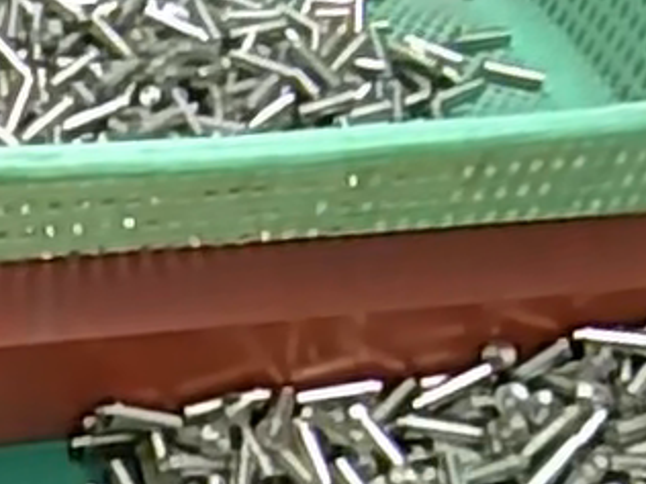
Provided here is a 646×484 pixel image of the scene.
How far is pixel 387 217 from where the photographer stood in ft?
1.193

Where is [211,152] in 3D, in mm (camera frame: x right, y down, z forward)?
(-24, -19, 306)

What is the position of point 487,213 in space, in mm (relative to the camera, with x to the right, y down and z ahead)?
(41, -8, 372)

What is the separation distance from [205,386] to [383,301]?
0.159 ft

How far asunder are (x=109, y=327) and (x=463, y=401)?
0.094 m

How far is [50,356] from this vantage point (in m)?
0.320

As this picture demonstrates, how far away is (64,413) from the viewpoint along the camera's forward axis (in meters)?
0.336

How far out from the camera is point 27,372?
32.2 cm

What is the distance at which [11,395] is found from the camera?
1.068ft

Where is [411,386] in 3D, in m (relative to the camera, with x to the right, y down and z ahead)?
(0.021, 0.036, 0.365)

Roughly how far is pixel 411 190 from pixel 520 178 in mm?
28

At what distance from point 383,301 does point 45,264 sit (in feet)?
0.267

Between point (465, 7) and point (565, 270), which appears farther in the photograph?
point (465, 7)

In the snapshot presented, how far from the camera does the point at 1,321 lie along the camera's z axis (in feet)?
1.026

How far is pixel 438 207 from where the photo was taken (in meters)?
0.366

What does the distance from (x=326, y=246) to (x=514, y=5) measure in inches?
7.03

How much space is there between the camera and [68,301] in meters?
0.323

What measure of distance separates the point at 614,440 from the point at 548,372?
0.073 feet

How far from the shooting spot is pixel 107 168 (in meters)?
0.299
